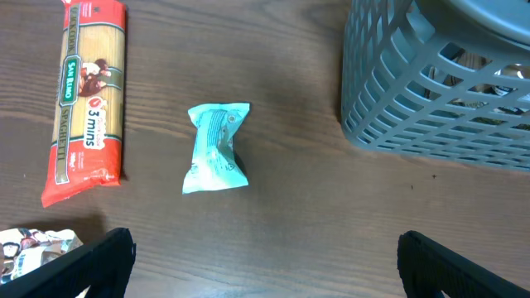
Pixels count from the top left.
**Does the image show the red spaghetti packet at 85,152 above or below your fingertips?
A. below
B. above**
B.

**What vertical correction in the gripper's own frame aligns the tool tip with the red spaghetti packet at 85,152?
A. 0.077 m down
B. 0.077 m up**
A.

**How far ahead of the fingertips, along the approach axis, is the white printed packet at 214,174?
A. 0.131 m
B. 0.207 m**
B.

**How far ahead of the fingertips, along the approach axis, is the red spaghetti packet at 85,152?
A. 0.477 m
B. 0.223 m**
B.

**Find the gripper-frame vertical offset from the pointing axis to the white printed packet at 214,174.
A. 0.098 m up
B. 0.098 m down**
B.

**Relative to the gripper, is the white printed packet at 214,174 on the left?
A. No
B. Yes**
B.

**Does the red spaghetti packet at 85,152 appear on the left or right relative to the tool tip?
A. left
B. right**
A.

